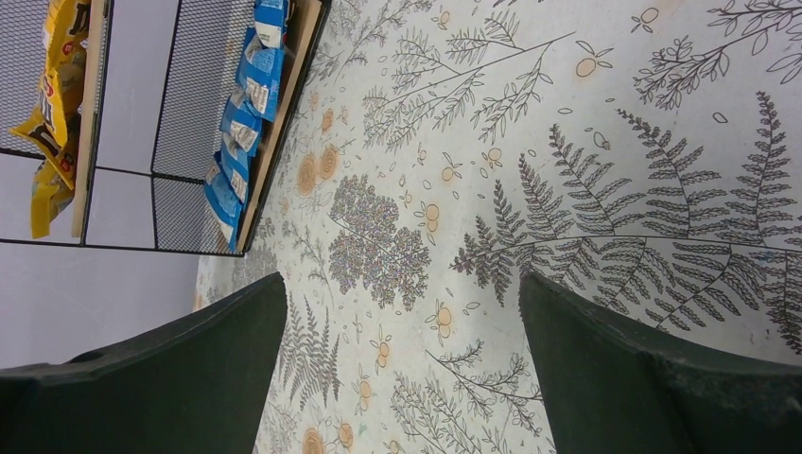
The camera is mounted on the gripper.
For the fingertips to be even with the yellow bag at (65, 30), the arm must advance 22.4 cm.
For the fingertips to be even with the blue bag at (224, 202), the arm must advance 23.8 cm.
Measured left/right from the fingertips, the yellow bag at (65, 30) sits 25.1 cm left.
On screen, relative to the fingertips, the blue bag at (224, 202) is higher.
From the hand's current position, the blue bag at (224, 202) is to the left.
